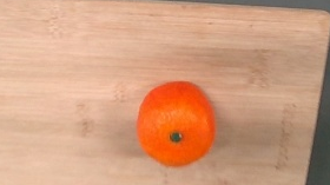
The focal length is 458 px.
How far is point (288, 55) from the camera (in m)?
0.405
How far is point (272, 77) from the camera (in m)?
0.411
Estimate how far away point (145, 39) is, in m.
0.405
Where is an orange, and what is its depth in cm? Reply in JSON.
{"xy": [174, 123], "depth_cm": 36.6}
